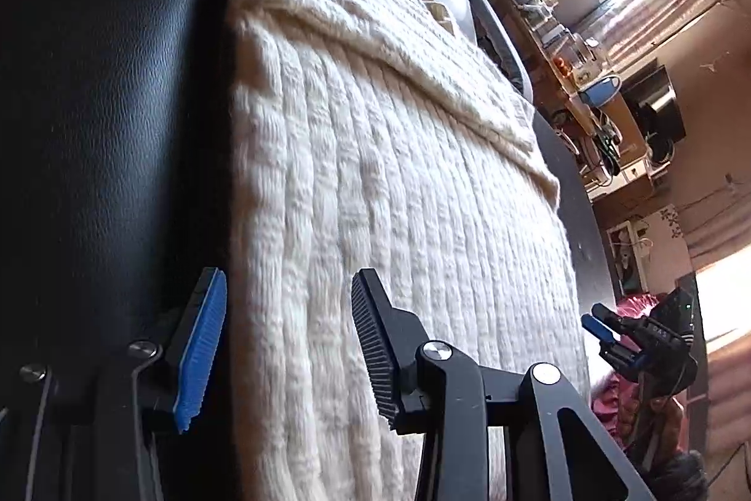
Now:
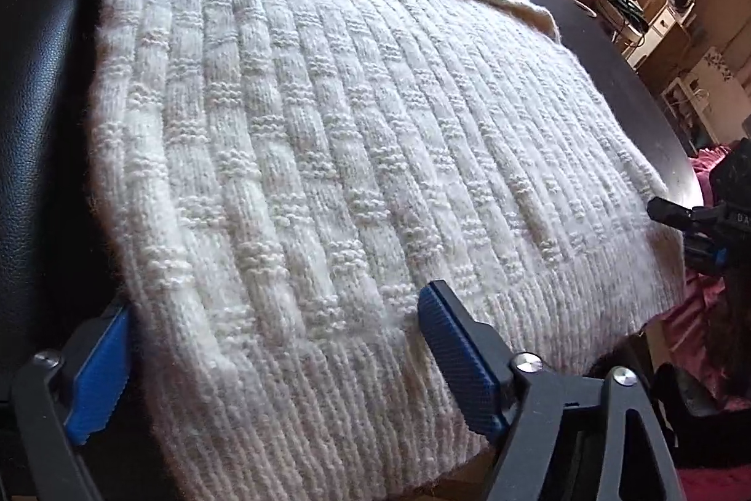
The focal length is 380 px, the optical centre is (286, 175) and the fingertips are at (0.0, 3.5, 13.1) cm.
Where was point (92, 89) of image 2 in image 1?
[229, 235]
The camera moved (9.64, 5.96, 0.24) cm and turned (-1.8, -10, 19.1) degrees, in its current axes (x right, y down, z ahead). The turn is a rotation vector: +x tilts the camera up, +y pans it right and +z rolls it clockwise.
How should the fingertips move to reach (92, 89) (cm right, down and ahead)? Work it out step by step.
In image 1: (229, 235)
Lens distortion: too large to triangulate
Depth by eye ≈ 14.2 cm
Right of the camera ≈ -8.1 cm
Down from the camera ≈ -3.6 cm
Offset = (right, down, depth) − fingertips = (-8.1, -3.6, 14.2) − (0.0, 3.5, 13.1) = (-8.1, -7.1, 1.1) cm
Would closing now pinch that exact spot? no
